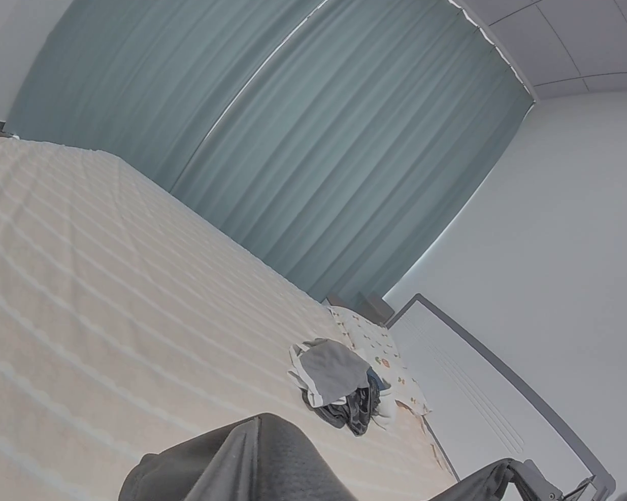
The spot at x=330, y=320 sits 138.8 cm from the camera.
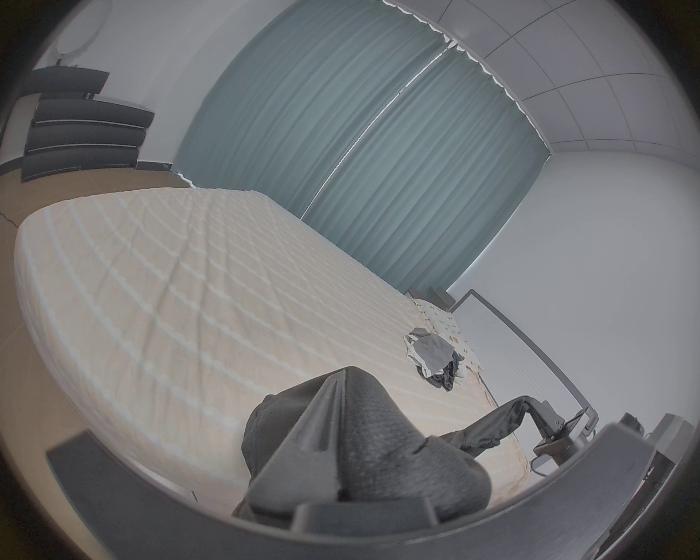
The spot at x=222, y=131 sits 134.3 cm from the camera.
